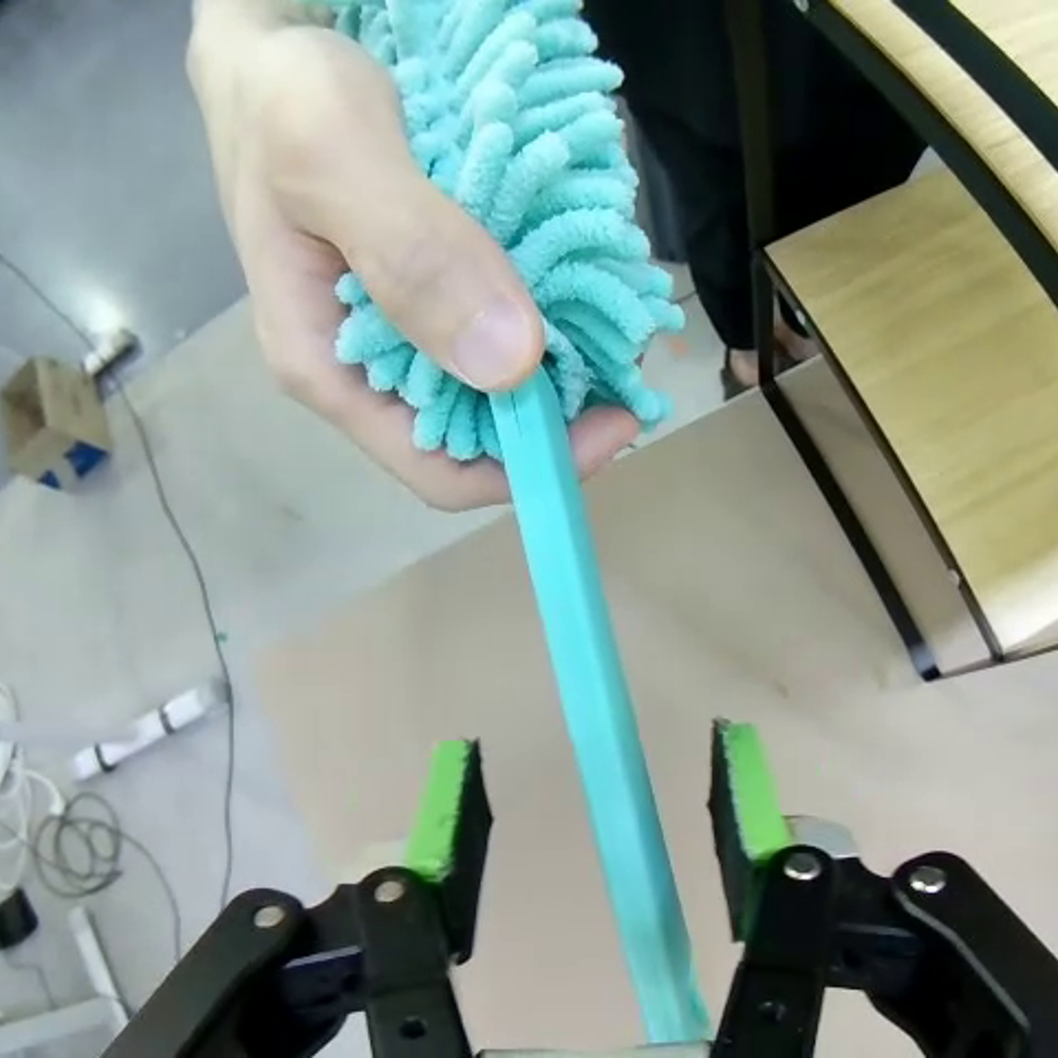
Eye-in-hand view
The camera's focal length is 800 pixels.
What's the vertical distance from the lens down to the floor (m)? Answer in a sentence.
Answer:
The lens's height over the floor is 0.470 m.
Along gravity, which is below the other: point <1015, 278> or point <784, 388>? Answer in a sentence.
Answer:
The one that's lower is point <784, 388>.
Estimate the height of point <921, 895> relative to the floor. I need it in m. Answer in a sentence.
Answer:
Relative to the floor, the height of point <921, 895> is 0.360 m.
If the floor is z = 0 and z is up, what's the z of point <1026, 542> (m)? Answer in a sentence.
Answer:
Measured up from the floor, point <1026, 542> is at 0.162 m.
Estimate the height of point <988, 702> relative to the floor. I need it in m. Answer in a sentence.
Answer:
Relative to the floor, the height of point <988, 702> is 0.000 m.
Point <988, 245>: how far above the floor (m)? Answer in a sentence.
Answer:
Measured up from the floor, point <988, 245> is at 0.162 m.
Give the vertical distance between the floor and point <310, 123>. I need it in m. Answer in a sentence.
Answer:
Relative to the floor, the height of point <310, 123> is 0.373 m.
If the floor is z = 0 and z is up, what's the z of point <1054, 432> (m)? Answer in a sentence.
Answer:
Measured up from the floor, point <1054, 432> is at 0.162 m.
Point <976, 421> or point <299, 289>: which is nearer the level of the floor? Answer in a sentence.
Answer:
Of point <976, 421> and point <299, 289>, point <976, 421> is lower.
